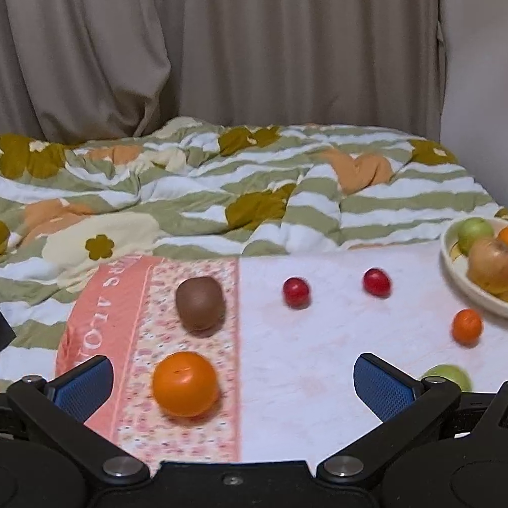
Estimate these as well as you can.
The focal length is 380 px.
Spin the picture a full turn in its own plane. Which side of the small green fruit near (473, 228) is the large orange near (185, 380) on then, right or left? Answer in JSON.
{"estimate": "left"}

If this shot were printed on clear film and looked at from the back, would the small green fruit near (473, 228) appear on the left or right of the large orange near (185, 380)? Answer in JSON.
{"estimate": "left"}

